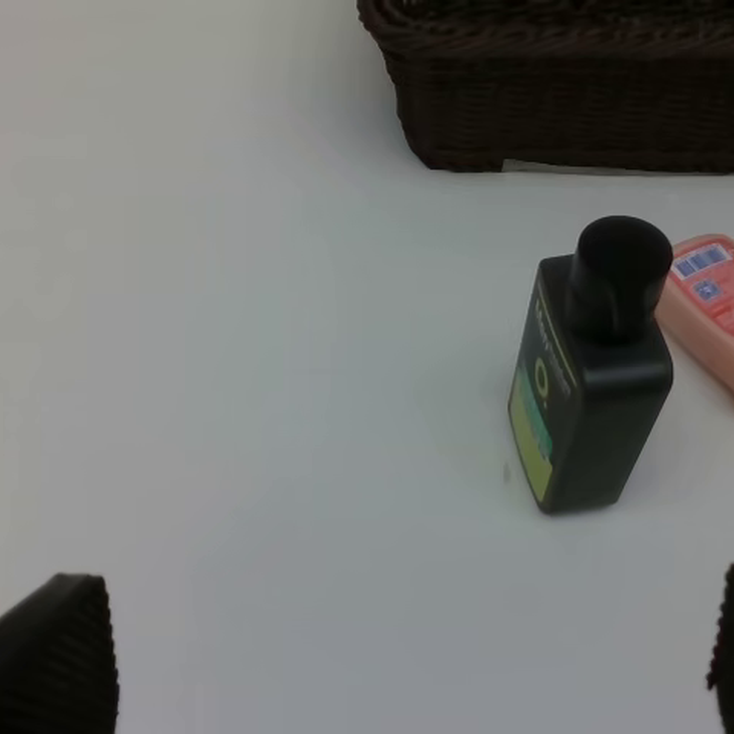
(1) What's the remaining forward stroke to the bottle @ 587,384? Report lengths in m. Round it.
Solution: 0.20 metres.
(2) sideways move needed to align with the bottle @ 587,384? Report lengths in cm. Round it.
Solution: Right: 7 centimetres.
